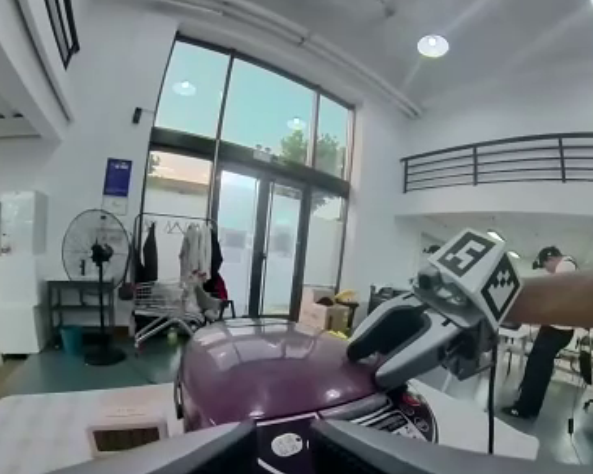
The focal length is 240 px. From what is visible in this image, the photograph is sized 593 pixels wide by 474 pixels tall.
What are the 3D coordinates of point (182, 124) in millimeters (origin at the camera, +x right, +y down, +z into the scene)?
(-1563, -1669, 3321)

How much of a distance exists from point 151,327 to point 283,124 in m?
3.787

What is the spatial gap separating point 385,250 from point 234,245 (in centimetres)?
330.8

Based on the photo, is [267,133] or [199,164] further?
[267,133]

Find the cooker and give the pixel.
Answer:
[273,372]

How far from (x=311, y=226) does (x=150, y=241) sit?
2.709m

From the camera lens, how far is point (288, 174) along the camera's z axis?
13.852 feet

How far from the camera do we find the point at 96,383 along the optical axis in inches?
54.23

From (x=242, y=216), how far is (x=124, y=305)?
2.106 meters

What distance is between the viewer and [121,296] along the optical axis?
2398mm

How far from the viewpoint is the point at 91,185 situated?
2414 millimetres

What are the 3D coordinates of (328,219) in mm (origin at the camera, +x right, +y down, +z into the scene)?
(617, -334, 4777)

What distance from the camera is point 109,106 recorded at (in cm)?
256.7

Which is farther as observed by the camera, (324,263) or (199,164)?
(324,263)

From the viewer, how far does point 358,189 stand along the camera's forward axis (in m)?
4.885

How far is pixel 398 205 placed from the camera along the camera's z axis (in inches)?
218.88

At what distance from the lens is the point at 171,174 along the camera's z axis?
3.211 m

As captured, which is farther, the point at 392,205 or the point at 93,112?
the point at 392,205
